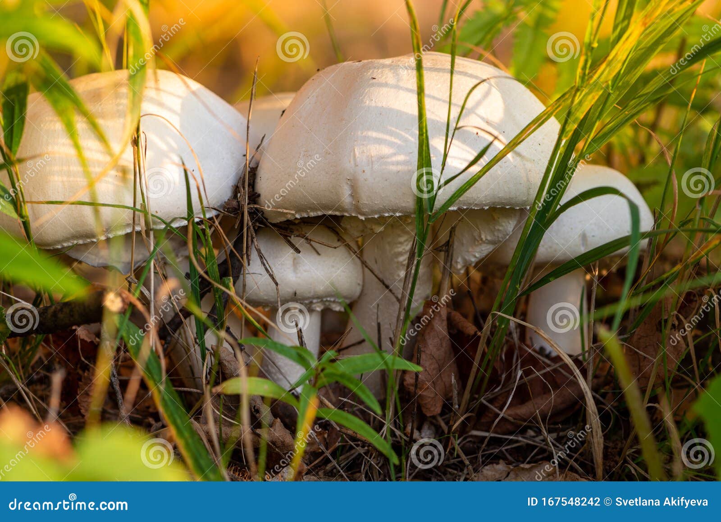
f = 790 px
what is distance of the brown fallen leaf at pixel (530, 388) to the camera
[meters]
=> 0.25 m
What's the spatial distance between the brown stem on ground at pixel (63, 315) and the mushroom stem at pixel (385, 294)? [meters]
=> 0.11 m
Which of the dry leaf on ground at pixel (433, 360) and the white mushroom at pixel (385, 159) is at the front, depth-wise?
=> the white mushroom
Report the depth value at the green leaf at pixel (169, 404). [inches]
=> 7 in
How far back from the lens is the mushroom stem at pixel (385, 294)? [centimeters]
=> 27 cm
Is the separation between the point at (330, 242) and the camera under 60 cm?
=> yes
